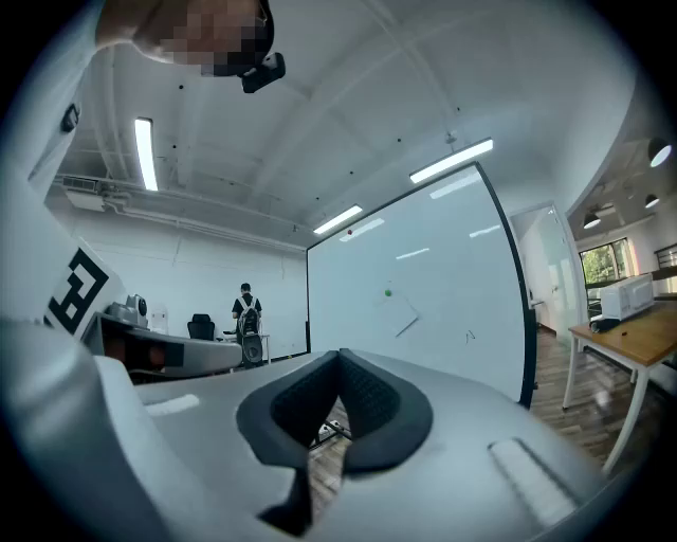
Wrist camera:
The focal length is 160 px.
- the spot at (x=376, y=147)/the paper at (x=402, y=314) farther from lens: the spot at (x=376, y=147)
- the paper at (x=402, y=314) to the magnet at (x=388, y=294) straight line: 11 cm
- depth of the magnet at (x=388, y=294): 73 cm
- the spot at (x=226, y=310) distance from lens: 271 cm
- distance from camera to the spot at (x=269, y=308): 332 cm
